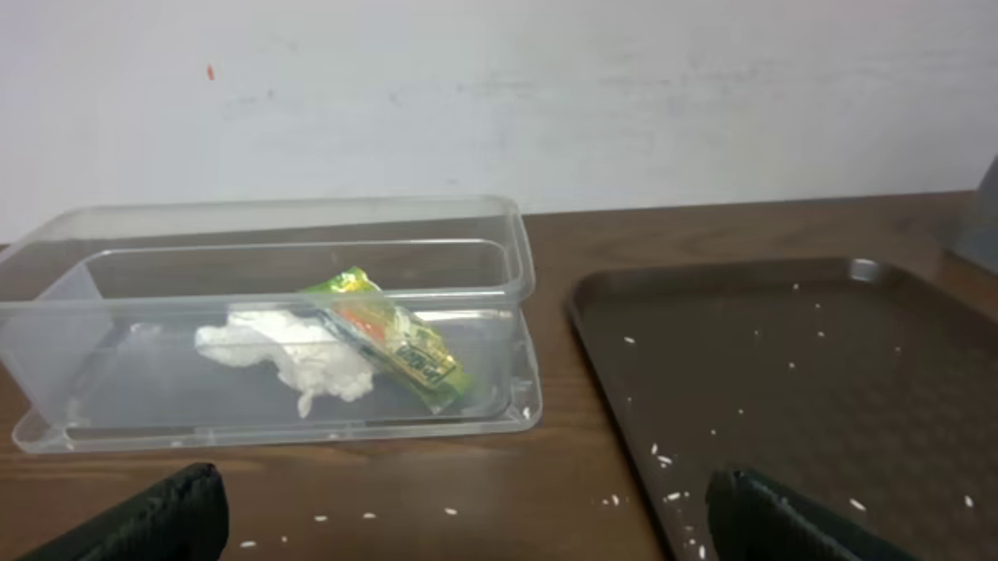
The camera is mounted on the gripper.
What's the remaining forward stroke to the black tray at (821, 359)?
[A] 25.2 cm
[B] 107.4 cm
[C] 52.0 cm
Answer: [A]
Tell me how much farther the gripper must advance to line up with the yellow-green snack wrapper at (399, 339).
[A] 9.8 cm
[B] 2.7 cm
[C] 18.7 cm
[D] 5.1 cm
Answer: [C]
How big is the sideways gap from the hand to the black tray at (821, 359), and which way?
[A] 24.9 cm to the left
[B] 24.9 cm to the right
Answer: [B]
how far sideways is the yellow-green snack wrapper at (399, 339) from the tool tip
[A] 3.7 cm to the right
[B] 3.7 cm to the left
Answer: [B]
